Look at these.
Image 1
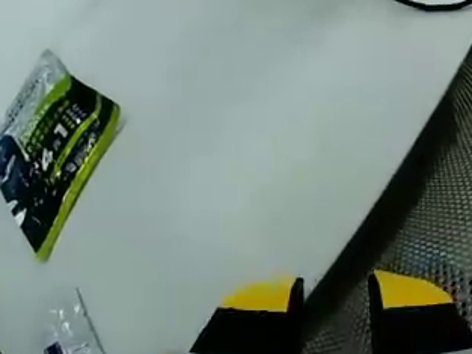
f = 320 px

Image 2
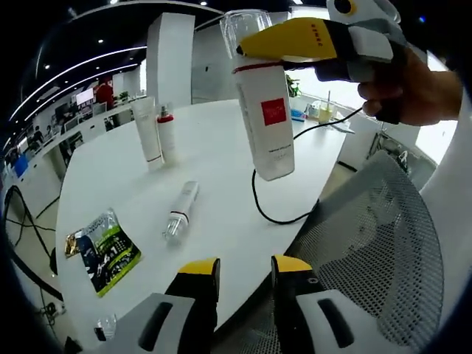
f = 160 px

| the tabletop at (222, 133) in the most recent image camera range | 22.3in. |
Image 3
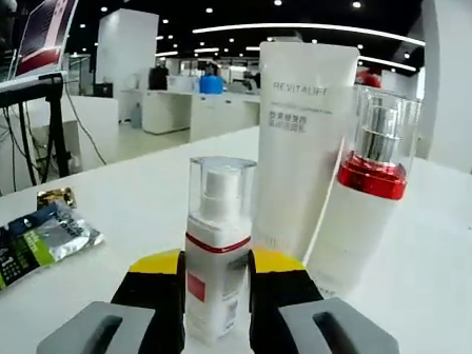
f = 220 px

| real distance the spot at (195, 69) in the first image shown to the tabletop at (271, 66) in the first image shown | 1.9in. |
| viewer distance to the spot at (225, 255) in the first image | 5.7in. |
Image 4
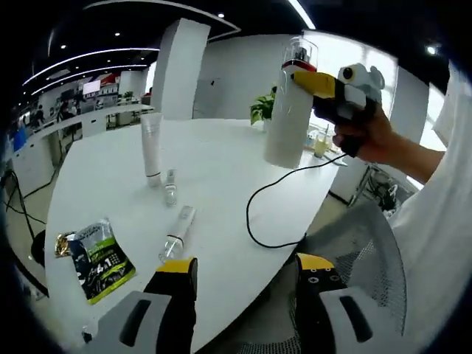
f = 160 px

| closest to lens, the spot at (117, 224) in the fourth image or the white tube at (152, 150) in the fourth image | The spot at (117, 224) in the fourth image. |
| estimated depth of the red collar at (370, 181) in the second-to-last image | 3.5in. |
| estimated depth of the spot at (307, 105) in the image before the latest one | 4.3in. |
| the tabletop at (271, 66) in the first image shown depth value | 6.7in. |
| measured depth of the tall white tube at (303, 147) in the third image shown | 4.5in. |
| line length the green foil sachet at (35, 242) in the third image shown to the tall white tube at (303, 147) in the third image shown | 10.3in. |
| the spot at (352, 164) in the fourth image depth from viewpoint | 73.5in. |
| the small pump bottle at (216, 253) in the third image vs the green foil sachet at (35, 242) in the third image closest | The small pump bottle. |
